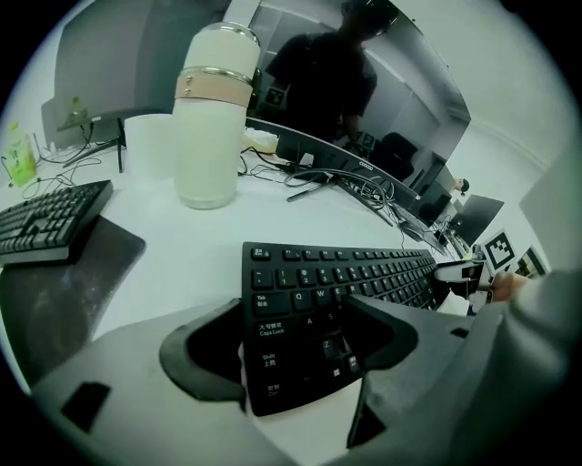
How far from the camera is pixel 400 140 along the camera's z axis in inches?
16.93
